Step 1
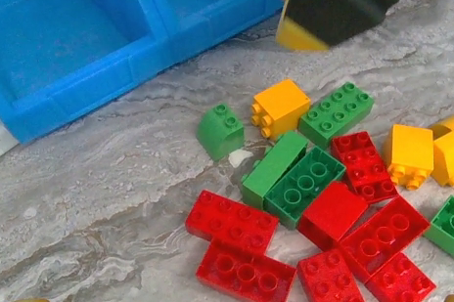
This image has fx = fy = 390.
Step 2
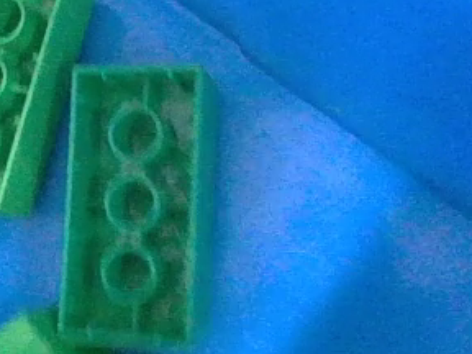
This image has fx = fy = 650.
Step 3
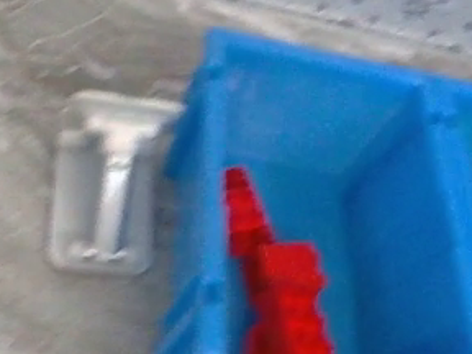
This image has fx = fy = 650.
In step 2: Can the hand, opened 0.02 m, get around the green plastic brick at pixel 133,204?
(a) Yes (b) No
(b) No
